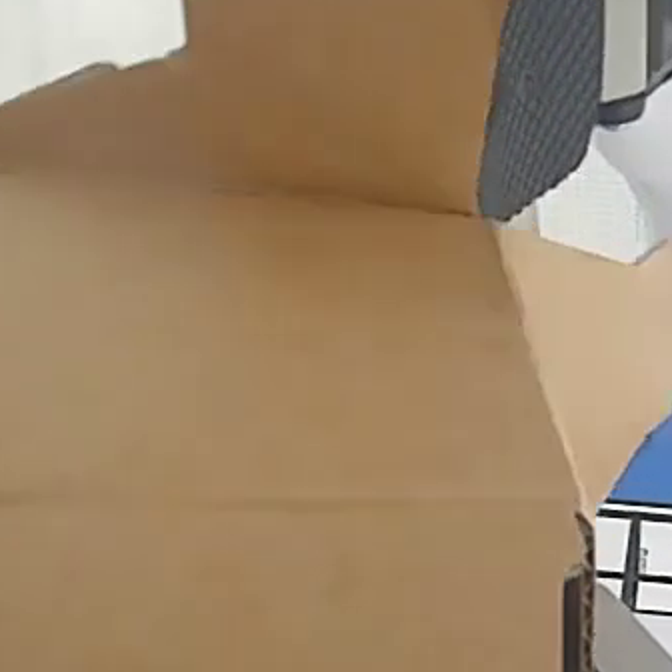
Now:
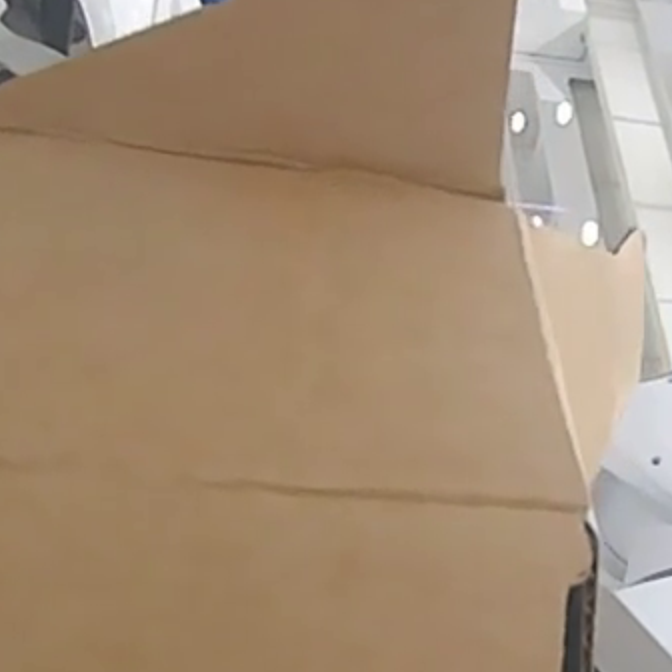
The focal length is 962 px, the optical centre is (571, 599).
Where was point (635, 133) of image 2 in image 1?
out of view
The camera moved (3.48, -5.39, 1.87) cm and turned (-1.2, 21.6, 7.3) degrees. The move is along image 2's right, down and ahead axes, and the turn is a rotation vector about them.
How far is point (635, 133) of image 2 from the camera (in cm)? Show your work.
In image 1: out of view, so can't triangulate
Depth ≈ 579.8 cm
